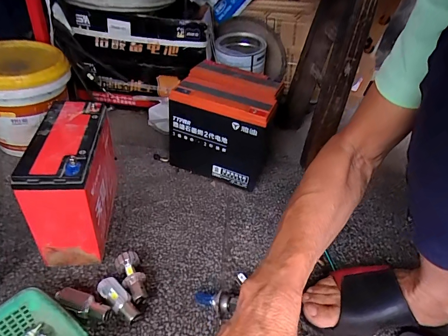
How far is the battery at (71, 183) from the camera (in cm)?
47.9
